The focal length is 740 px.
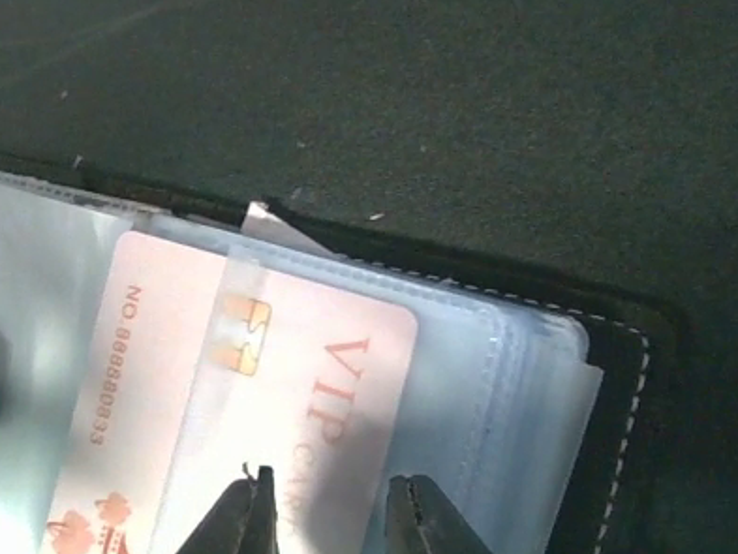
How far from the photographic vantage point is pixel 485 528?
97 millimetres

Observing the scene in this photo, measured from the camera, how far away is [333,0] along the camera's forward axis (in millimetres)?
120

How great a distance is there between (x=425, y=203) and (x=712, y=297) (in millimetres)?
42

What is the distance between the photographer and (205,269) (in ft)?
0.372

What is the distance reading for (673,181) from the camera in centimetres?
10.4

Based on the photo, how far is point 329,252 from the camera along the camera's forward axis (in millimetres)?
116

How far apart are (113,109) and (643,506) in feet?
0.356

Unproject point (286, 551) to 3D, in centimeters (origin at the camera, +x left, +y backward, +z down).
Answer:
(1.2, -10.5, 3.9)

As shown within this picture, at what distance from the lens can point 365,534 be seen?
0.331 feet

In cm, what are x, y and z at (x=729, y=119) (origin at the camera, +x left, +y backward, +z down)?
(-4.8, -10.2, -2.1)

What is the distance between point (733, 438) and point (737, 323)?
0.049ft

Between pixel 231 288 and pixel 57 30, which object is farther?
pixel 57 30

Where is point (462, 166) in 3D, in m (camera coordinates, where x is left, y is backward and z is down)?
(-0.014, -0.113, -0.017)

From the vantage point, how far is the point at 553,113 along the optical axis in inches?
4.29

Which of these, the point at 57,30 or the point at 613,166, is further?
the point at 57,30

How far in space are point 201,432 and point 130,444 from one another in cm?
1.4

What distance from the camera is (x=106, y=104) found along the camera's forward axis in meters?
0.132

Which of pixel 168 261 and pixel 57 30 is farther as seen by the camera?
pixel 57 30

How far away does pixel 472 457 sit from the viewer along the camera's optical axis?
0.097m

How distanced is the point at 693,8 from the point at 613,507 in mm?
70

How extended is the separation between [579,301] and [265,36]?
0.067 m
